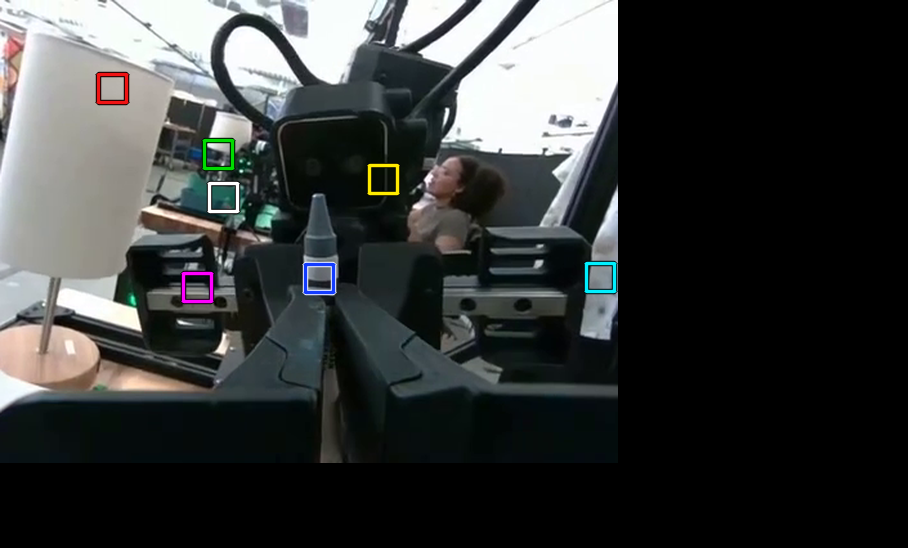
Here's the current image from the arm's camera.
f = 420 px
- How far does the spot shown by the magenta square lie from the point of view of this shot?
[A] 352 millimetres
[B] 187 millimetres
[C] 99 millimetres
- B
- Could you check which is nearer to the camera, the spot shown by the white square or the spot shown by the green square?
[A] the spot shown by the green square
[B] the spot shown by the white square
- B
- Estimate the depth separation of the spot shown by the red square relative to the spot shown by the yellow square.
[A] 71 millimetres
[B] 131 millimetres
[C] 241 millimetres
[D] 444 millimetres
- C
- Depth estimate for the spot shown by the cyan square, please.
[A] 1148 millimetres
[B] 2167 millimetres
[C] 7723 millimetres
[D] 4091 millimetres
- B
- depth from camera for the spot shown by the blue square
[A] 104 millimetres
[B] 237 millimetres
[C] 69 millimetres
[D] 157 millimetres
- A
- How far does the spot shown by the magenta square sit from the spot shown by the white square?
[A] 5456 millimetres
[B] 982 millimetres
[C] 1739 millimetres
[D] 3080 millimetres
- C
